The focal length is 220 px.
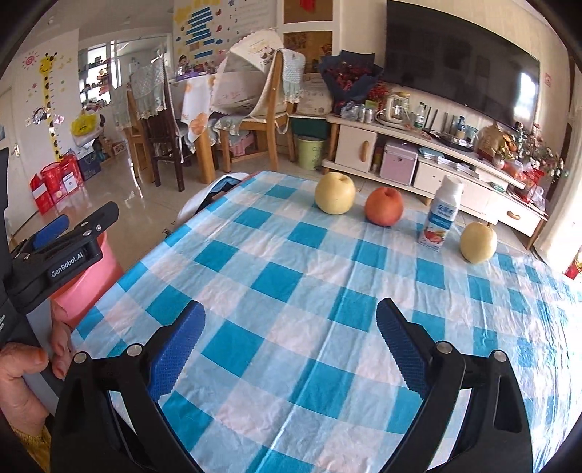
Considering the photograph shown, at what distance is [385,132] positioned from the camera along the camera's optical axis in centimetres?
117.4

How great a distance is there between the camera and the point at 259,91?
1.192m

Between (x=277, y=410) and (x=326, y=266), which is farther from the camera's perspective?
(x=326, y=266)

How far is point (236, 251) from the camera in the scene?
1.144ft

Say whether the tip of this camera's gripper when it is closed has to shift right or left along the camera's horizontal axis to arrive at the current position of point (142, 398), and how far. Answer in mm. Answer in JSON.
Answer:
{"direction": "left", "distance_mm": 46}

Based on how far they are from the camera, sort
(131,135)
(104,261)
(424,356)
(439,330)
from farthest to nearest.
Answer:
(131,135)
(104,261)
(439,330)
(424,356)

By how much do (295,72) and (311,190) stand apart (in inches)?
45.62

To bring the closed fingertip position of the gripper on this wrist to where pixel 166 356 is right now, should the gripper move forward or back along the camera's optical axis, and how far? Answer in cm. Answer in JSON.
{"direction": "back", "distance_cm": 6.0}

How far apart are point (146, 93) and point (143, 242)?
0.907 m

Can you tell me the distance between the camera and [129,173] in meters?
1.844

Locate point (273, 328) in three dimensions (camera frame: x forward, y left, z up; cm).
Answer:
(25.2, 2.3, -10.4)

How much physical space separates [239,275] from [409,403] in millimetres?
280

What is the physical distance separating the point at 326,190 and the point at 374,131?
1.105 meters

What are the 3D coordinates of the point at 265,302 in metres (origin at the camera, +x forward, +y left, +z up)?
(0.280, 0.035, -0.079)

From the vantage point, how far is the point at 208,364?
21.1 cm

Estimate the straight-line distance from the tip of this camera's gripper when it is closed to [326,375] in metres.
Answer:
0.139

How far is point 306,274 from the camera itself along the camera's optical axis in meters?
0.318

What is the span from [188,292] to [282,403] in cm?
19.1

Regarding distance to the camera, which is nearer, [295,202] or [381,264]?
[381,264]

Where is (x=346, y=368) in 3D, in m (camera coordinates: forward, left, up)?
(0.214, -0.059, -0.141)

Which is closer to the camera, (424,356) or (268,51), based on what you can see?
(424,356)

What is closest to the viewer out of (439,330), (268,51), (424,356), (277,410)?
(424,356)

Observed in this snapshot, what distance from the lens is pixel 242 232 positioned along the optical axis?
15.22 inches

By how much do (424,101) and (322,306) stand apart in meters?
1.619

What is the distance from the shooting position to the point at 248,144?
1885mm

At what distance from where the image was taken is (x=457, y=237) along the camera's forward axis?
1.266 ft

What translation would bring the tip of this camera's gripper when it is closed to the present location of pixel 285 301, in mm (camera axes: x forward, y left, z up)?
(153, 10, -42)
